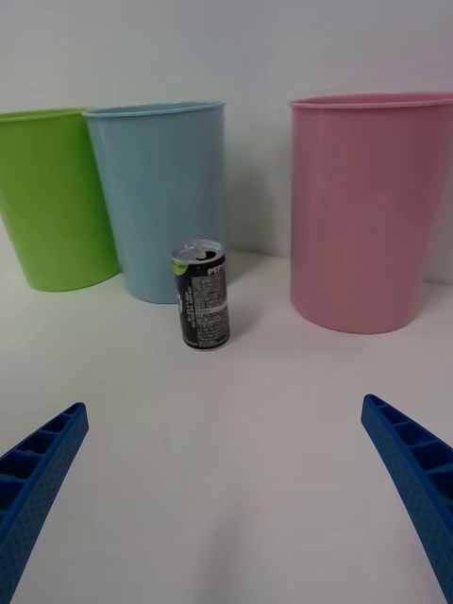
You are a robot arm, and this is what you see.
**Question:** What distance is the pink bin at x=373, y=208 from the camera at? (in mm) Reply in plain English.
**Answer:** From the viewpoint of this photo, the pink bin at x=373, y=208 is 325 mm away.

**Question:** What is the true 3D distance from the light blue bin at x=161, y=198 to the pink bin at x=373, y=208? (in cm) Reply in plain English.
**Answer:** The light blue bin at x=161, y=198 and the pink bin at x=373, y=208 are 21.8 cm apart.

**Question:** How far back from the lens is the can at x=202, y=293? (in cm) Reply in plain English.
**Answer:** The estimated depth of the can at x=202, y=293 from the camera is 35.3 cm.

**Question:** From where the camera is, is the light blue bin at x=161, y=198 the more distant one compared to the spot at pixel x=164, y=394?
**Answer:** Yes.

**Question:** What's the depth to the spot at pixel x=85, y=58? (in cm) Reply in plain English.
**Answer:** The spot at pixel x=85, y=58 appears at a camera distance of 57.2 cm.

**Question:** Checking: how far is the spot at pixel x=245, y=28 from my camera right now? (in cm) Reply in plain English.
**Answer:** The spot at pixel x=245, y=28 appears at a camera distance of 45.2 cm.

